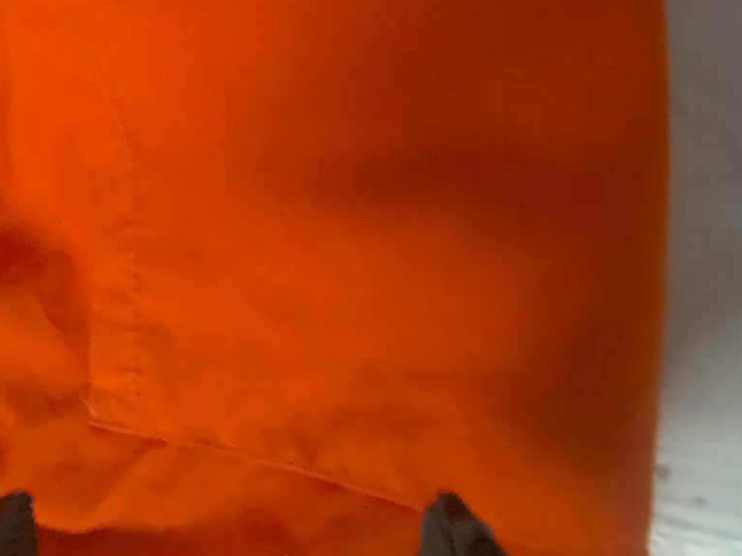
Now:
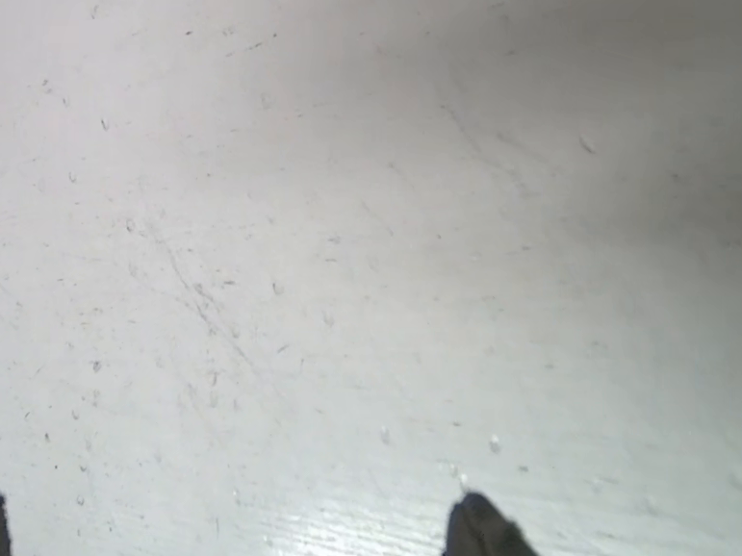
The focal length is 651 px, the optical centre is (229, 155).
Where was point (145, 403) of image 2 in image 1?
hidden
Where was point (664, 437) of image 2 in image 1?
out of view
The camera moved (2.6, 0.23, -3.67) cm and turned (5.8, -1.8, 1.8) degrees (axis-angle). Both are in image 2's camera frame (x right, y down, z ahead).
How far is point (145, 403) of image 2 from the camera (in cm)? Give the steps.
In image 1: hidden, so can't triangulate
Depth: about 21.5 cm
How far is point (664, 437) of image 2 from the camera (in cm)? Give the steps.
In image 1: out of view, so can't triangulate
Depth: about 13.2 cm
